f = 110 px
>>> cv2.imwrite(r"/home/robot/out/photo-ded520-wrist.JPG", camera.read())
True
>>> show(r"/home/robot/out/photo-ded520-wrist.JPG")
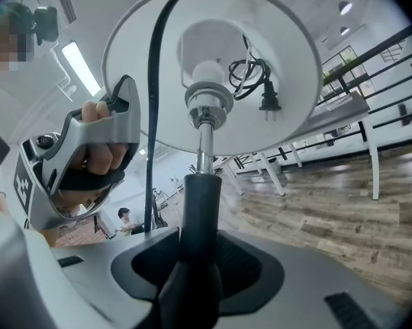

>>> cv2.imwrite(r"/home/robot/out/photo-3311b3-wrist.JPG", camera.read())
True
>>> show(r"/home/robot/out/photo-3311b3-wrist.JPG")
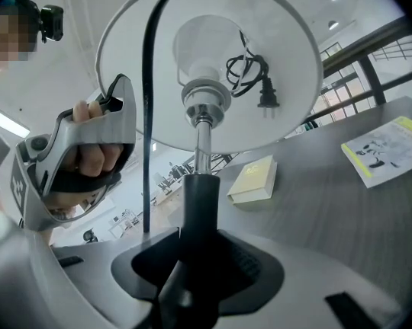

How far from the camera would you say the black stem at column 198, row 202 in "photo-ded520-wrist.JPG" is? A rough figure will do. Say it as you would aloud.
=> Eighty-seven millimetres.
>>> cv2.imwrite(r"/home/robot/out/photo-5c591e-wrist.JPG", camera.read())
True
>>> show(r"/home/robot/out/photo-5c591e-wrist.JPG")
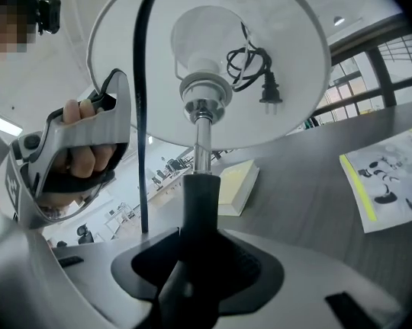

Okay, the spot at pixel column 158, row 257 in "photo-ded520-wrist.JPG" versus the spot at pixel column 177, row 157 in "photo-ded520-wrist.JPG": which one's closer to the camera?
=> The spot at pixel column 158, row 257 in "photo-ded520-wrist.JPG".
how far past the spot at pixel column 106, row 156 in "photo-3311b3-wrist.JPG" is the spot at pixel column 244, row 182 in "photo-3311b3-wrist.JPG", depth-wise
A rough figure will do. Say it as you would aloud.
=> Three hundred thirty-seven millimetres.
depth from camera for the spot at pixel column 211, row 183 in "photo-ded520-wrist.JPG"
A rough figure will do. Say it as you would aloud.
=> Ninety millimetres.
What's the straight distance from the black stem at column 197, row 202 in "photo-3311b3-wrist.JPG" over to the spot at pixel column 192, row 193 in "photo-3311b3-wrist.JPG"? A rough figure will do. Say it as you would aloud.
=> Eight millimetres.
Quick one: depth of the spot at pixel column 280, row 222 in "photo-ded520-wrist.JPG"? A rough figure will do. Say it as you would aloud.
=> One thousand fifty millimetres.
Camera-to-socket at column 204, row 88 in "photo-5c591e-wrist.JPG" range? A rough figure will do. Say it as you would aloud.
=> Ninety-nine millimetres.
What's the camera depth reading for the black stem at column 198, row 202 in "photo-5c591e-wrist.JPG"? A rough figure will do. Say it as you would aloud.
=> Eighty-one millimetres.
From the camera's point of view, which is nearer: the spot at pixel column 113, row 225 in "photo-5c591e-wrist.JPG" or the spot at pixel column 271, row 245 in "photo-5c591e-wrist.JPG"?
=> The spot at pixel column 271, row 245 in "photo-5c591e-wrist.JPG".
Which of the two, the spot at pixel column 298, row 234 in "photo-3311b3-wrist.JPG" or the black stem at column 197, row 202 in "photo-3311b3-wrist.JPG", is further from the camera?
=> The spot at pixel column 298, row 234 in "photo-3311b3-wrist.JPG".
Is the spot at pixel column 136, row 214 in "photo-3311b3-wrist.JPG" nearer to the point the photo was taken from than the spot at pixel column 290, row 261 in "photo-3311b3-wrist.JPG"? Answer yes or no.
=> No.
